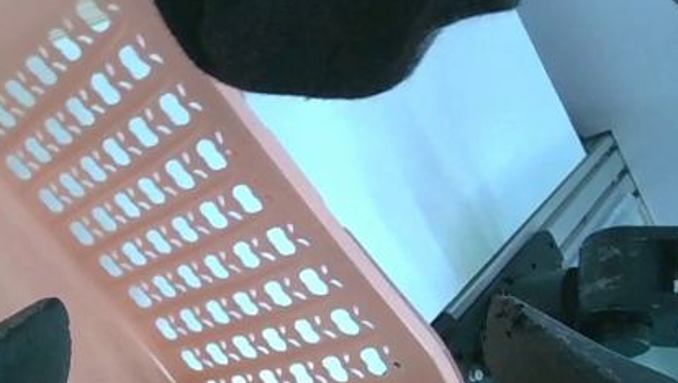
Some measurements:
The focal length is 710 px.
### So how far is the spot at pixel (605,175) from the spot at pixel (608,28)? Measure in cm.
15.6 cm.

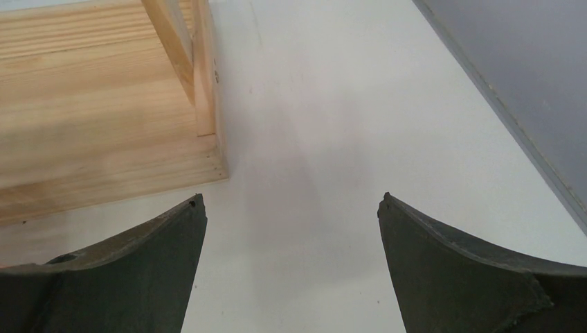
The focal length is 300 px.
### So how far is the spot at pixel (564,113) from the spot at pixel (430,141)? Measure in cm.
13.8 cm.

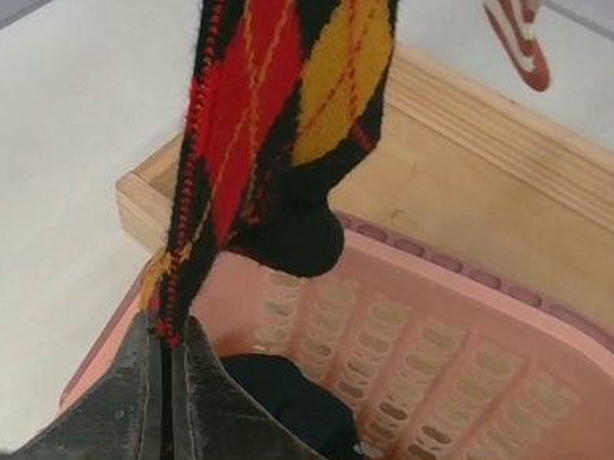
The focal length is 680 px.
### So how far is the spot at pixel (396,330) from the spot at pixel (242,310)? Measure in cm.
6.7 cm.

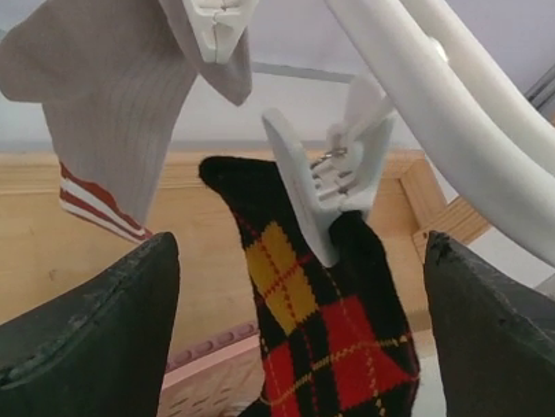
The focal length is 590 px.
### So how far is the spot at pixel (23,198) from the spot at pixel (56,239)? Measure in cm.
5.2 cm.

